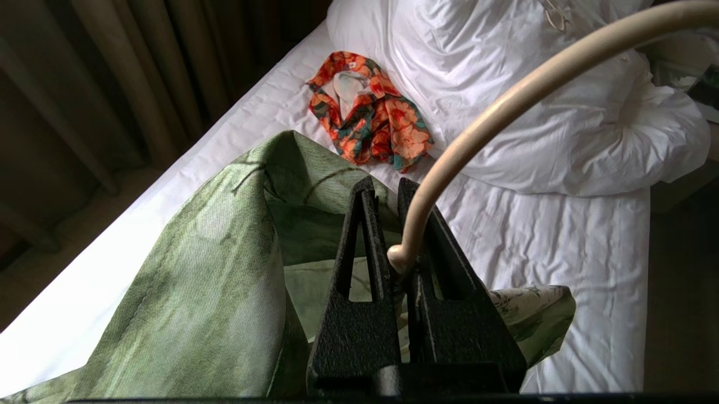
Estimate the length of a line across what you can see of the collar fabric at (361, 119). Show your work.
Real size ≈ 22.7 cm
Edge pixels: (334, 144), (395, 88)
Size in pixels = √((395 − 334)² + (144 − 88)²) = 83 px
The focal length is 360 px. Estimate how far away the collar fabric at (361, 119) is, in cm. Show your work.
Distance from the camera = focal length × real size / size in pixels = 360 × 22.7 / 83 = 98.5 cm
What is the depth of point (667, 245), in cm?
175.3
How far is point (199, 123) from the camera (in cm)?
168.1
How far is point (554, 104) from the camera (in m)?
0.852
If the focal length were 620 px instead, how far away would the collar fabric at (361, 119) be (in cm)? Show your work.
Distance from the camera = focal length × real size / size in pixels = 620 × 22.7 / 83 = 169.6 cm
